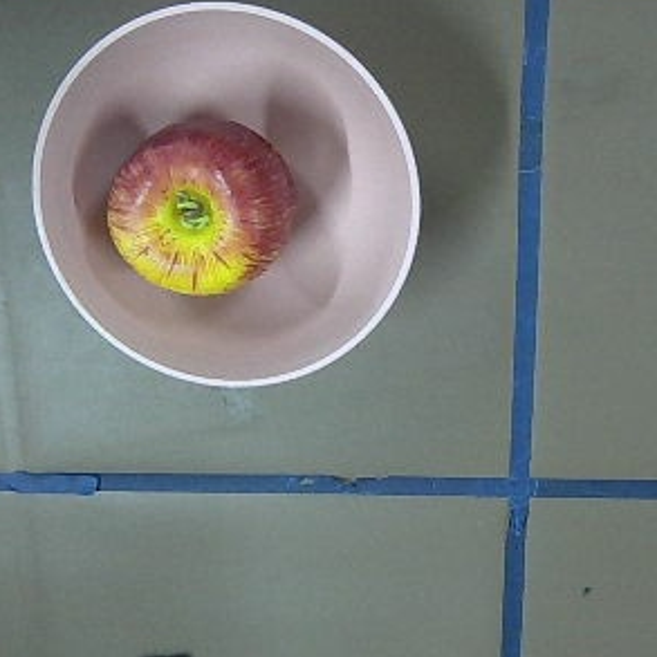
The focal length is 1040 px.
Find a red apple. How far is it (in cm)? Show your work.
Pixel: (202, 202)
Endpoints: (137, 272), (267, 142)
Apparent size = sqrt((267 - 137)^2 + (272 - 142)^2) = 184 px
Real size ≈ 7.3 cm
Distance from the camera = focal length * real size / apparent size = 1040 * 7.3 / 184 = 41.3 cm
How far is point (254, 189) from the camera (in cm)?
40.2
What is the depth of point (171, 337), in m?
0.430
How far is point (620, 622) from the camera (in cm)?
52.1
